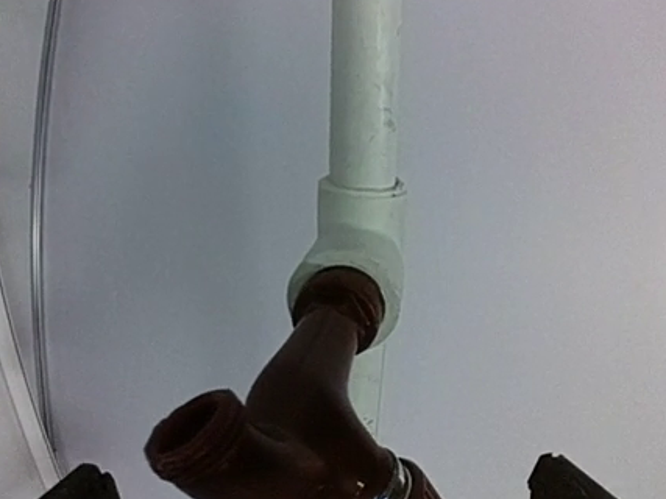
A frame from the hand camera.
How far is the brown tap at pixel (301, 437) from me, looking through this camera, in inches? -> 3.8
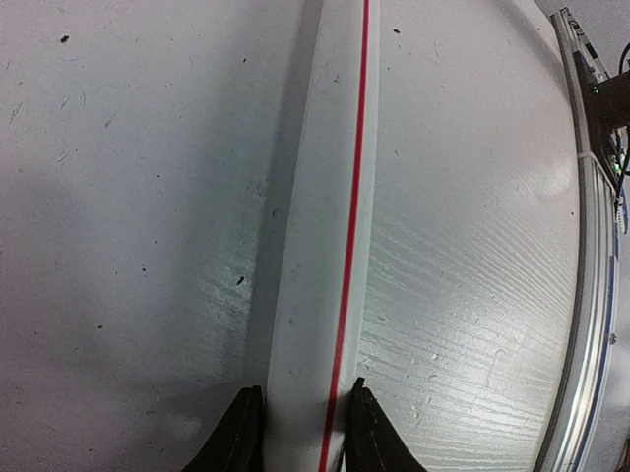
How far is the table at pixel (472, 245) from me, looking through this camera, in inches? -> 5.9
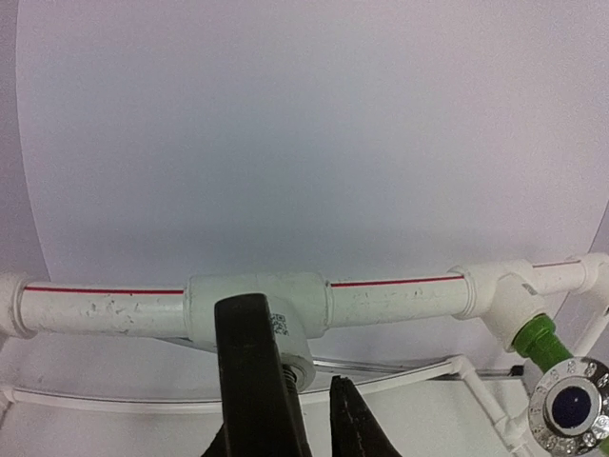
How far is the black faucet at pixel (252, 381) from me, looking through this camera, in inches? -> 2.3
